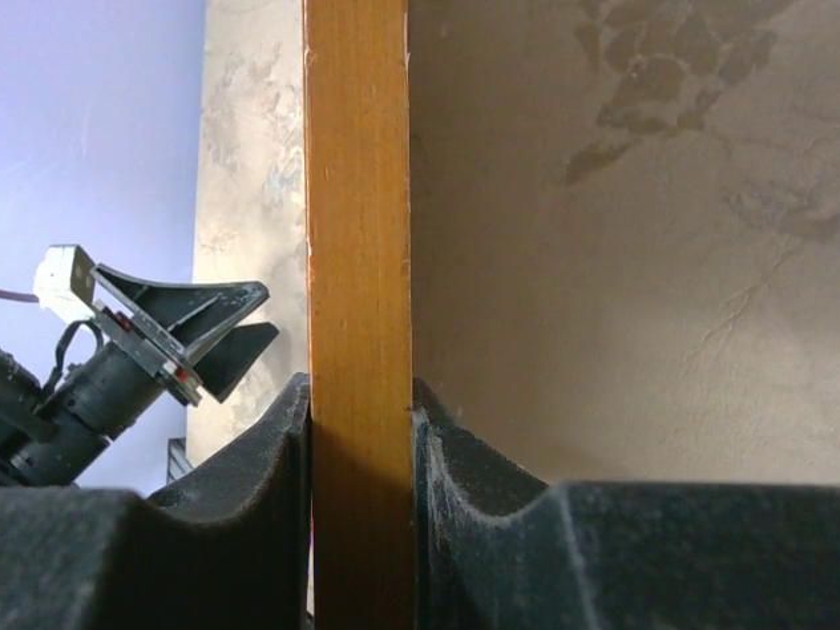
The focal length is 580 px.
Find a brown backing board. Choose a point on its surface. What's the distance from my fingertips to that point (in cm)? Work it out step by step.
Where the fingertips would meet: pixel (362, 387), depth ≈ 15.0 cm
Brown backing board: pixel (355, 83), depth ≈ 11.6 cm
Ahead = object depth - fingertip depth = 11.6 - 15.0 = -3.4 cm
Right of the fingertips ≈ -0.1 cm
Down from the fingertips ≈ -6.5 cm
Total distance = √(ahead² + right² + down²) = √((-3.4)² + (-0.1)² + (-6.5)²) = 7.3 cm
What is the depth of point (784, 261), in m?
0.198
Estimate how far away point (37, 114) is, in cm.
61.9
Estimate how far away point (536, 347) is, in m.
0.279
